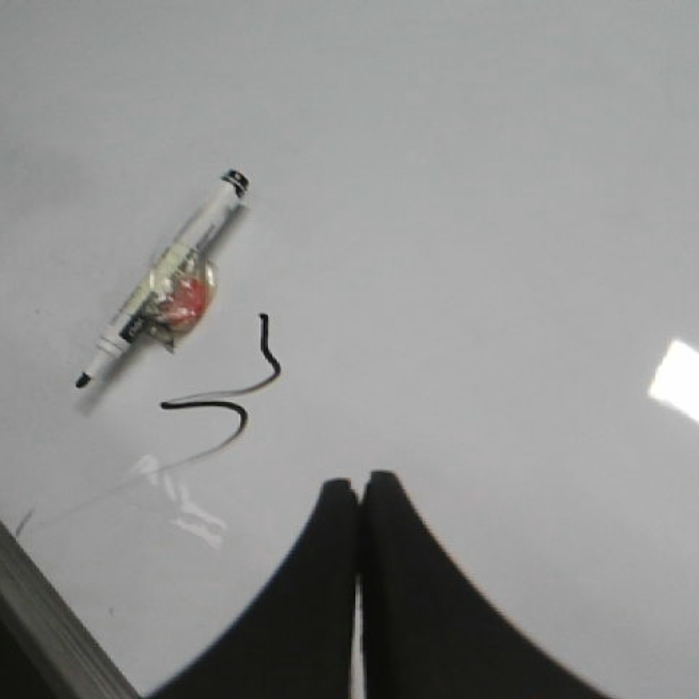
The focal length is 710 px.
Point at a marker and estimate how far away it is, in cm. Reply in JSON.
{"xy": [131, 321], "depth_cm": 35.3}
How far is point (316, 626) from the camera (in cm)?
7.2
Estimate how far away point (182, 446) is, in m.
0.337
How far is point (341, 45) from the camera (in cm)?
43.5
